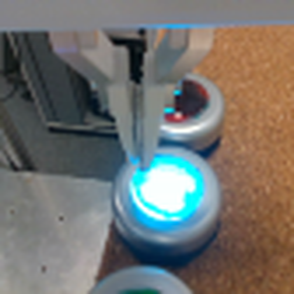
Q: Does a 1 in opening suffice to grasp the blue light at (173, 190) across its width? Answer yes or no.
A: no
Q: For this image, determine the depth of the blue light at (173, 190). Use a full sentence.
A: Looking through the camera, the blue light at (173, 190) is about 8.4 in away.
